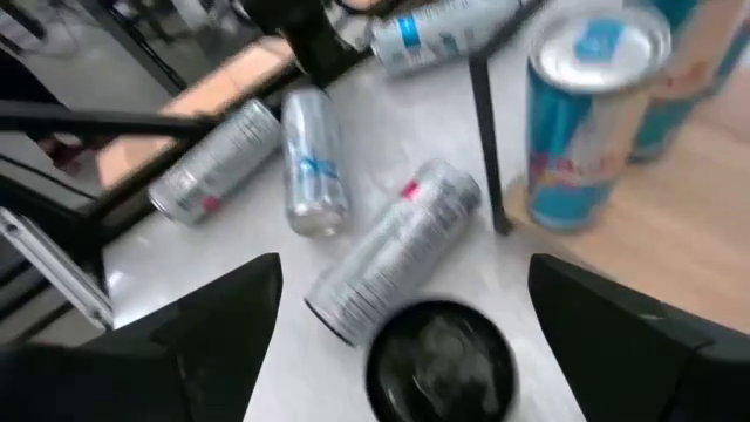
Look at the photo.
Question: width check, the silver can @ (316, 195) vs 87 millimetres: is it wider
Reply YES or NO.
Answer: NO.

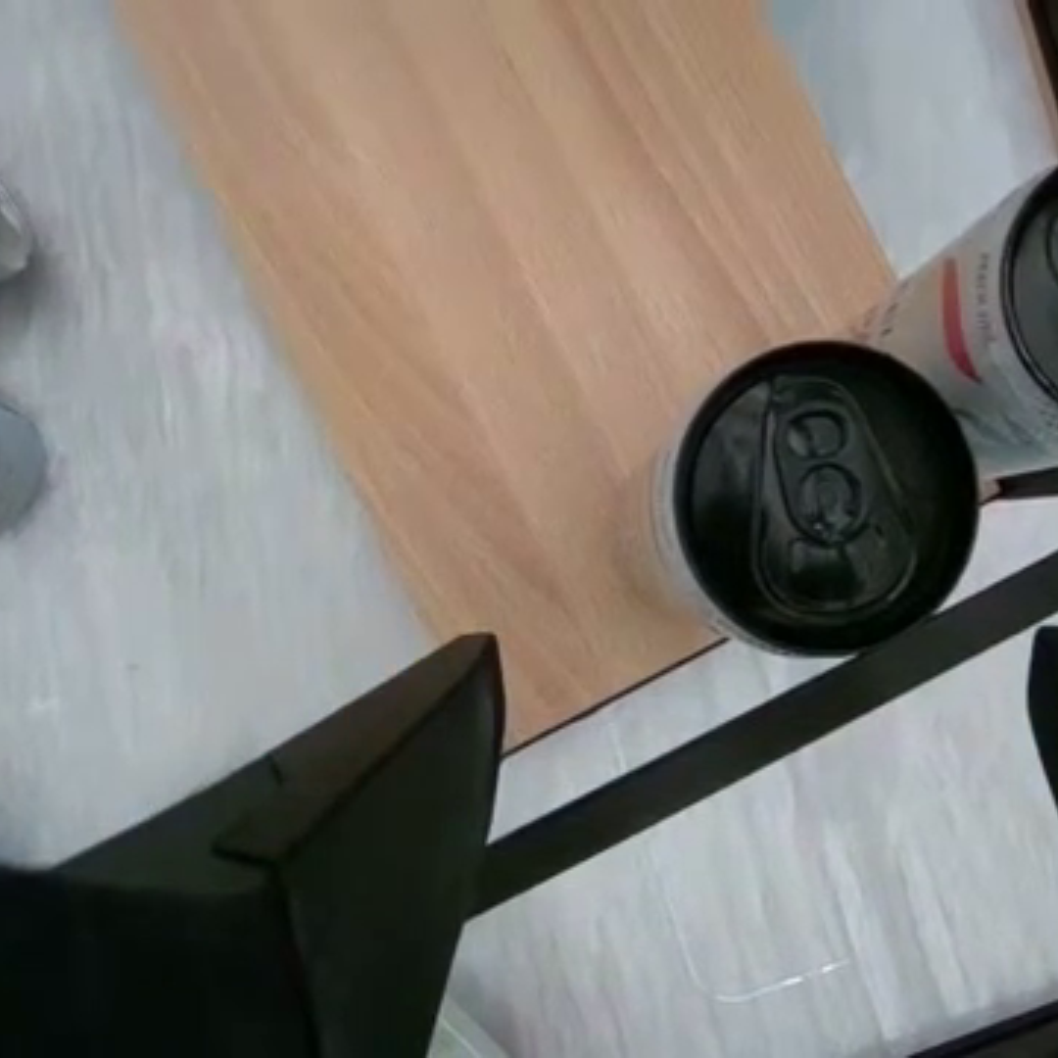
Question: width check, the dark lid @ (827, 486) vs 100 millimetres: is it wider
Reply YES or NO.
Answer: NO.

